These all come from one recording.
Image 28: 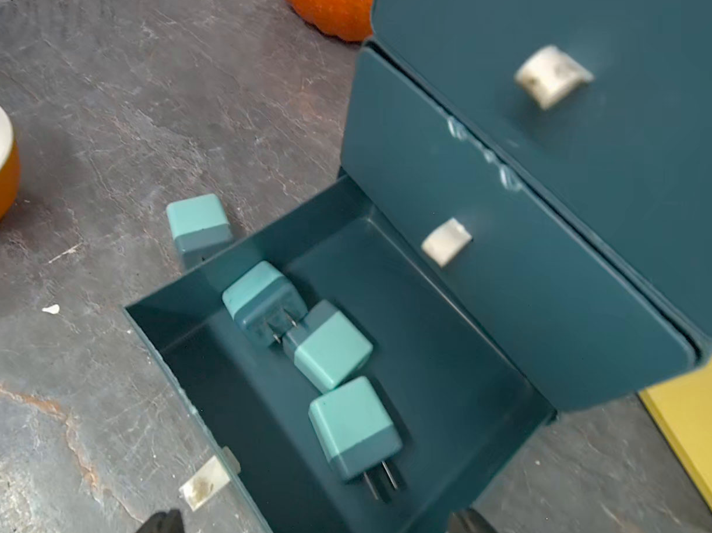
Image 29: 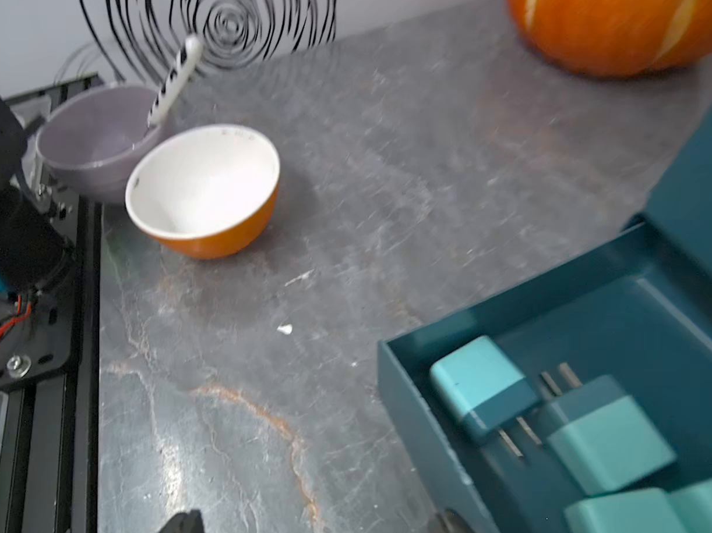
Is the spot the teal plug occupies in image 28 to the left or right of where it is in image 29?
left
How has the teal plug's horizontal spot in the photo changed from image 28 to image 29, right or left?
right
